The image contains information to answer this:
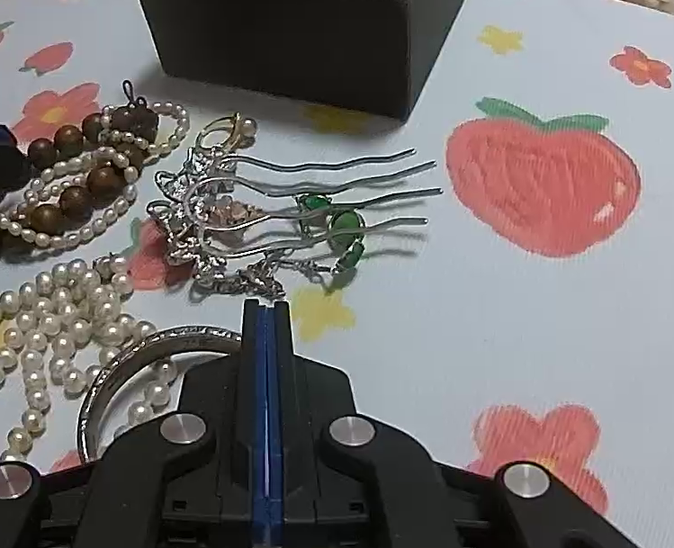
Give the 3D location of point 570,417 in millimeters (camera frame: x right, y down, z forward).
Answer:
(67, 43, 147)

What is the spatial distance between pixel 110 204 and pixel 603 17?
0.28 metres

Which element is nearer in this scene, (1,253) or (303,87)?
(1,253)

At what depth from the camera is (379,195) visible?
0.20 metres

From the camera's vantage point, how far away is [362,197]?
7.89 inches

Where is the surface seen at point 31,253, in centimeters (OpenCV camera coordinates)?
(-11.7, -0.5, 19.2)

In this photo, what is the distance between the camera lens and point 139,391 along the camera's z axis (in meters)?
0.16

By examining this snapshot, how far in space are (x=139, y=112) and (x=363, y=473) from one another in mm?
192

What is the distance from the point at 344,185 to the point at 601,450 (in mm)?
128

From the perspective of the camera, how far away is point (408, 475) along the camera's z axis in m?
0.08

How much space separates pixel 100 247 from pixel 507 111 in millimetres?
176

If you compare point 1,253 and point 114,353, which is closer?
point 114,353

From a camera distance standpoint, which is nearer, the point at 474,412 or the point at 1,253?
the point at 474,412

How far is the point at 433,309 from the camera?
171 millimetres

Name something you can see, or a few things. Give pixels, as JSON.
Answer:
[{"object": "silver bangle", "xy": [137, 361]}]

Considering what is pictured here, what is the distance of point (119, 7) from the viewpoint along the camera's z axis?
31.3 centimetres

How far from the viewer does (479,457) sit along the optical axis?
0.14m

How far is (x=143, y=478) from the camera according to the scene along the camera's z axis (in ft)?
0.24
